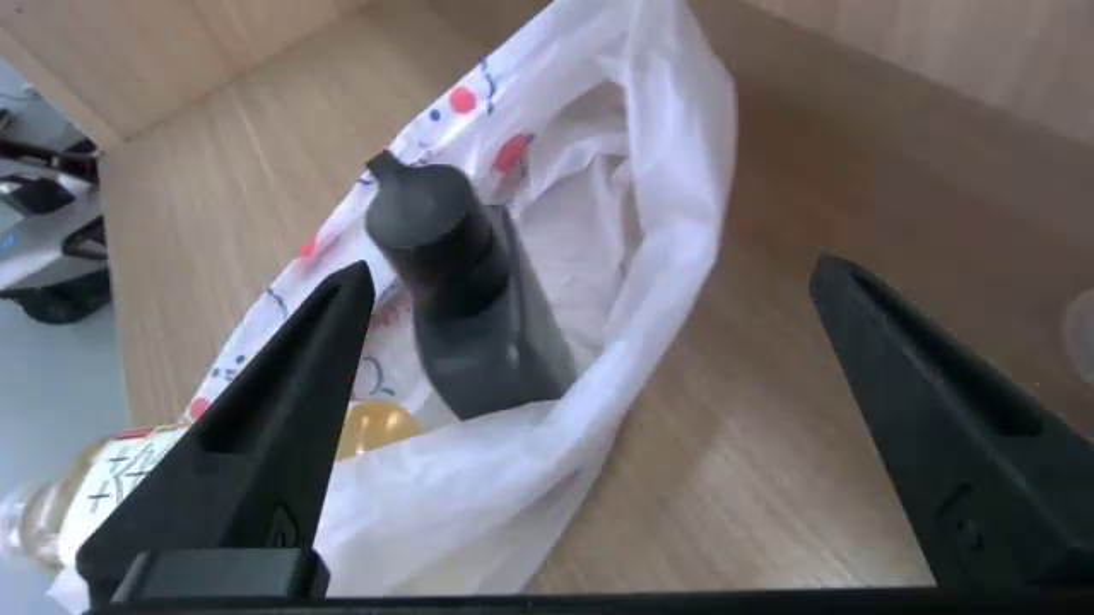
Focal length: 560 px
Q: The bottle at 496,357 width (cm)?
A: Close to 4.1 centimetres.
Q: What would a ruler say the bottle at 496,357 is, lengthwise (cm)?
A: It measures roughly 8.4 centimetres.
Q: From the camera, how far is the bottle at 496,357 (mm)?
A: That's 176 millimetres.
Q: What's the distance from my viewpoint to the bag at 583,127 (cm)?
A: Depth: 30.8 centimetres.
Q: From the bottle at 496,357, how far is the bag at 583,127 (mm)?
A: Looks like 180 millimetres.
